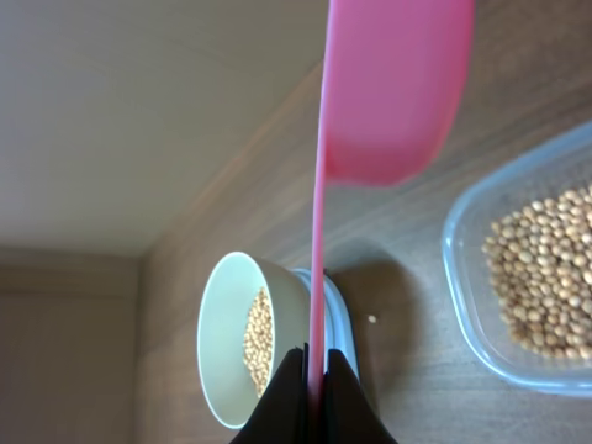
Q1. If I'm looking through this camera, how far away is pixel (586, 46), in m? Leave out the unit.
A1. 0.254

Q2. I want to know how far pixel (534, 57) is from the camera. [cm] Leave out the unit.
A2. 28.3

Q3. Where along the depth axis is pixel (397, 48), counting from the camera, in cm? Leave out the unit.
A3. 10.4

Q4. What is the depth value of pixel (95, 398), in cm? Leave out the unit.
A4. 98.1

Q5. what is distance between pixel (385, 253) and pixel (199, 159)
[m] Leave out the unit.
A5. 0.442

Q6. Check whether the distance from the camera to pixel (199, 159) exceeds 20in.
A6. Yes

